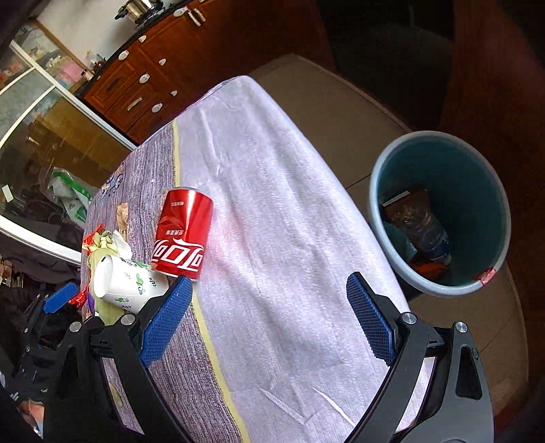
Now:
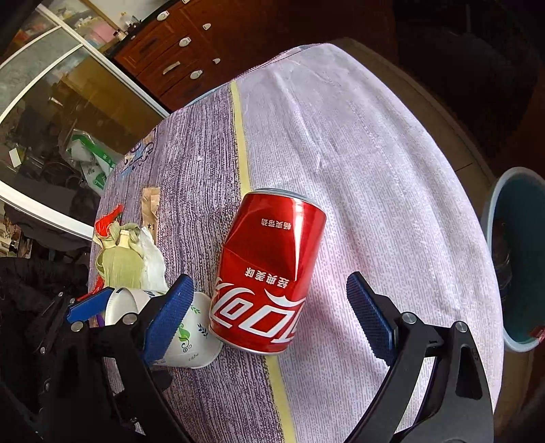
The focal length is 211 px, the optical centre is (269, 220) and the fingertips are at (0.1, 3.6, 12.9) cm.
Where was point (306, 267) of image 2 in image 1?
[195, 225]
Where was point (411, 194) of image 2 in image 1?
[271, 175]
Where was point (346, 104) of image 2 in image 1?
[240, 125]
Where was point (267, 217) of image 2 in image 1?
[174, 201]
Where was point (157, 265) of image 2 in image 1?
[126, 253]
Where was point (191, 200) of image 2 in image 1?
[148, 208]
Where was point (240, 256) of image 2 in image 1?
[163, 225]
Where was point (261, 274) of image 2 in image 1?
[172, 231]
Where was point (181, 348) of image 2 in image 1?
[138, 290]
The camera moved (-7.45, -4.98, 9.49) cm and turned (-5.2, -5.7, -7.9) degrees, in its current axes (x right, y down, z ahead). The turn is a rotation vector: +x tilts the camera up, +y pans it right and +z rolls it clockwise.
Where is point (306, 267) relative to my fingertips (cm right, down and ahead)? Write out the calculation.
In image 1: (195, 225)
Lens distortion: too large to triangulate
Estimated depth ≈ 11.6 cm
Right of the camera = (x - centre x) * depth / focal length = (306 - 269) * 11.6 / 211 = 2.0 cm
Down from the camera = (y - centre y) * depth / focal length = (267 - 220) * 11.6 / 211 = 2.6 cm
Offset = (right, down, depth) - fingertips = (2.0, 2.6, 11.6) - (0.1, 3.6, 12.9) = (1.9, -1.0, -1.3) cm
Between the fingers? maybe
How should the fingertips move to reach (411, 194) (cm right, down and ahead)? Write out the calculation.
In image 1: (271, 175)
Lens distortion: too large to triangulate
Estimated depth ≈ 13.3 cm
Right of the camera ≈ 10.9 cm
Down from the camera ≈ -2.0 cm
Offset = (right, down, depth) - fingertips = (10.9, -2.0, 13.3) - (0.1, 3.6, 12.9) = (10.8, -5.6, 0.4) cm
Between the fingers? no
